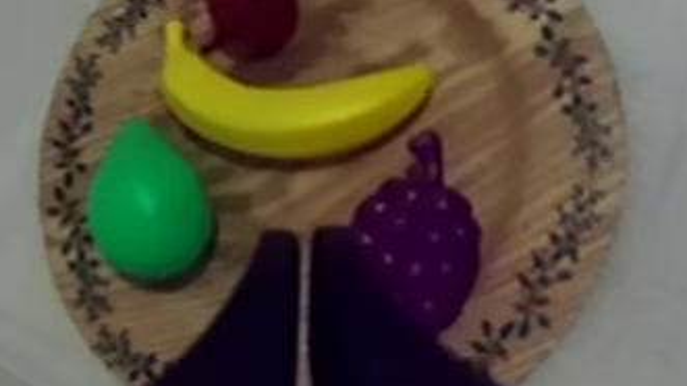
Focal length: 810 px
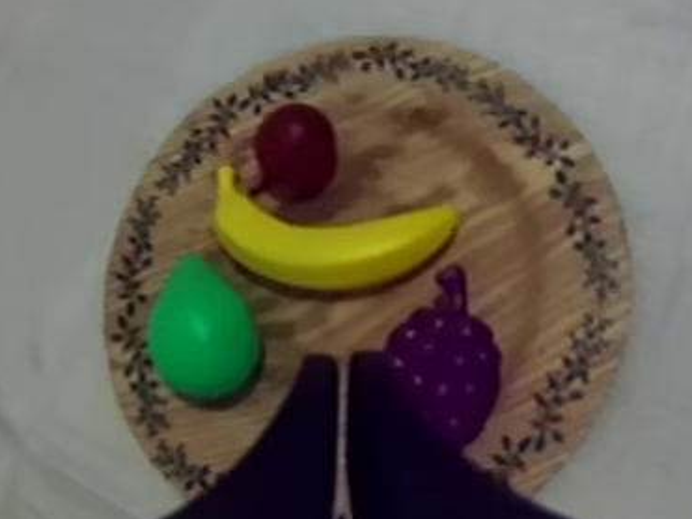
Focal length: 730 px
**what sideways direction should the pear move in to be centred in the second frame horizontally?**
right

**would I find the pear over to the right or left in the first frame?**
left

